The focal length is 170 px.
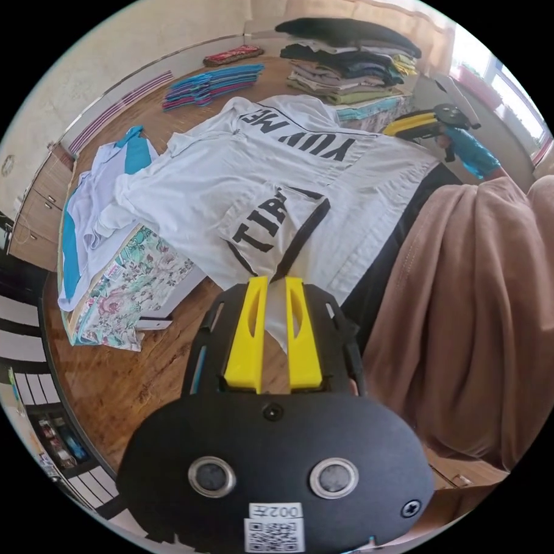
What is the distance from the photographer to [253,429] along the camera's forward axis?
0.040 meters

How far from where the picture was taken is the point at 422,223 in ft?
0.458

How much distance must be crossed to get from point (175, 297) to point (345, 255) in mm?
709

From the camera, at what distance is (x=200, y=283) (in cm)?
78.3

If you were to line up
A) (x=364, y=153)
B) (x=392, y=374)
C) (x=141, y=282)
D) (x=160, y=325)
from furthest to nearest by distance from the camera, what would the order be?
(x=160, y=325)
(x=141, y=282)
(x=364, y=153)
(x=392, y=374)

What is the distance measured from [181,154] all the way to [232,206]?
10.96 inches

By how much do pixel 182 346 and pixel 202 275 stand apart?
1.228ft

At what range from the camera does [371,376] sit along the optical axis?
135 mm

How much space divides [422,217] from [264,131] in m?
0.375

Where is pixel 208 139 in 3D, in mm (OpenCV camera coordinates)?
(-172, -343, 329)

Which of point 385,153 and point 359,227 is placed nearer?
point 359,227

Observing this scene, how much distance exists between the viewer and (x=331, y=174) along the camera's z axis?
0.230 metres

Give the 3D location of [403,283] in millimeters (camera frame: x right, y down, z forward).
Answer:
(114, 6, 131)

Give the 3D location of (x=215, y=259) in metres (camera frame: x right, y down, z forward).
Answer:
(-0.089, -0.025, 0.238)

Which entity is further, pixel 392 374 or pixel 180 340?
pixel 180 340

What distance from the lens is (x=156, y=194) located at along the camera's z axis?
0.285 meters

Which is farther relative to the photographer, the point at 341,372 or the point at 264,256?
the point at 264,256

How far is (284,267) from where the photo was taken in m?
0.172

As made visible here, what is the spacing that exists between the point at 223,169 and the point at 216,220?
13.3 cm

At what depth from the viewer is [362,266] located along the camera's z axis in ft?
0.484

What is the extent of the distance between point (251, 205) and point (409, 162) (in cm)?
26.1

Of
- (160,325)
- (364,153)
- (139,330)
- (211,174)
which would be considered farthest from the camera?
(160,325)

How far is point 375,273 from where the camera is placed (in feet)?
0.475
